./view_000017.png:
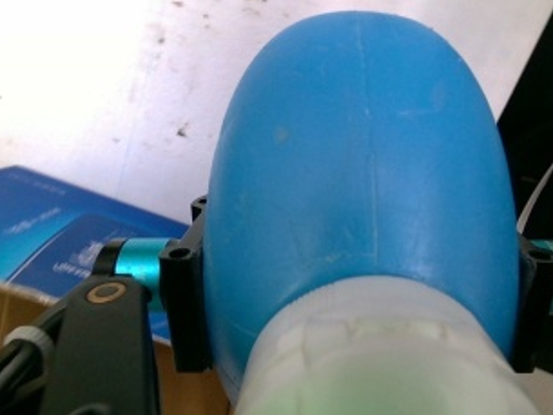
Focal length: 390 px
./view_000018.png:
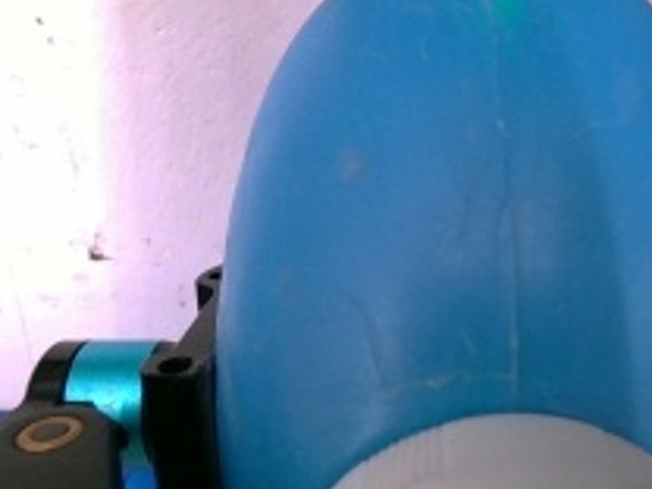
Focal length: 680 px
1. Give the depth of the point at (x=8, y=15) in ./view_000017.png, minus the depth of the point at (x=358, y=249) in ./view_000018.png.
0.256 m
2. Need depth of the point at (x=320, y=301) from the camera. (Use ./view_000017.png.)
0.064 m
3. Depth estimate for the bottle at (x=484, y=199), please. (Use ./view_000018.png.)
0.073 m
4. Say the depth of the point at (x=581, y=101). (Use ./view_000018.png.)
0.077 m
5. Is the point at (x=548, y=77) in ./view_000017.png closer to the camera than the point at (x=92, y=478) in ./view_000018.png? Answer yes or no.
no
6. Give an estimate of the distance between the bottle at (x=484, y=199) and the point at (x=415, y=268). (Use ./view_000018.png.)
0.011 m
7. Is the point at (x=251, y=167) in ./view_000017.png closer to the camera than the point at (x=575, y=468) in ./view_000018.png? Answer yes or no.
no
